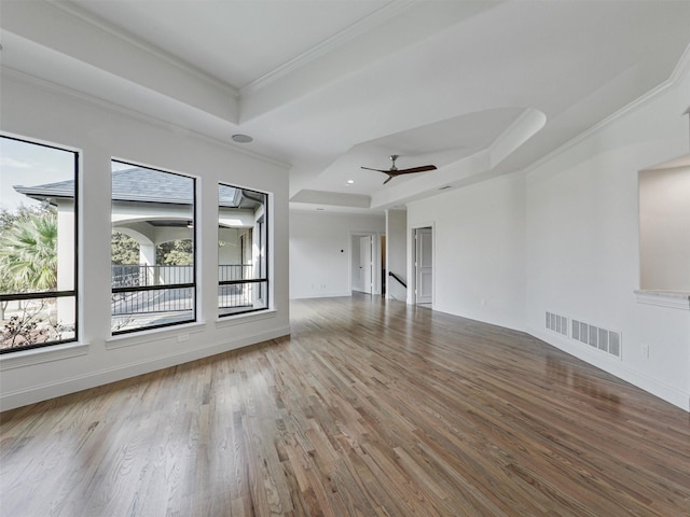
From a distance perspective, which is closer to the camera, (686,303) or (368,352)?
(686,303)

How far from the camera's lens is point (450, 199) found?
6.81 m

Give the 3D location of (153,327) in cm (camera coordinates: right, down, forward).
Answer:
(-221, 80, 348)

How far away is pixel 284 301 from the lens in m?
4.99

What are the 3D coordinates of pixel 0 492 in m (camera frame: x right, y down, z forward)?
(-1.85, 1.26, 1.62)

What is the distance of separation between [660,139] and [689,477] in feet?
8.97

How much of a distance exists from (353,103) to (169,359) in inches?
137

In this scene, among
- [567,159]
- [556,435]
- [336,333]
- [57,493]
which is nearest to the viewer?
[57,493]

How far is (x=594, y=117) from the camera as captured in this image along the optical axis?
325 cm

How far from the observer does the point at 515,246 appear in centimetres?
534

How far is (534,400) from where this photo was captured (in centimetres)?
272

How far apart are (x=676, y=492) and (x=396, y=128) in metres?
3.53

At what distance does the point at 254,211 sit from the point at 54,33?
9.17 ft

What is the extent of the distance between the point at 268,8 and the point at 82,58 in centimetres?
152

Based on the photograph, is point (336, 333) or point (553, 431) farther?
point (336, 333)

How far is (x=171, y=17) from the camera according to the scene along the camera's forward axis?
233 centimetres

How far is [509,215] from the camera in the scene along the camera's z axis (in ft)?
17.9

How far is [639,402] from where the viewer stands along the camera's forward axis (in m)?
2.68

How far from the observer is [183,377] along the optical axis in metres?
3.22

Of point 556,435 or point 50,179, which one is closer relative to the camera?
point 556,435

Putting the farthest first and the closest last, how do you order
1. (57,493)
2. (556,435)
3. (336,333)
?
(336,333) > (556,435) > (57,493)

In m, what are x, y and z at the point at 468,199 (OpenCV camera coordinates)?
(2.59, -1.23, 6.33)

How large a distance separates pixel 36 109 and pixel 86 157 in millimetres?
477
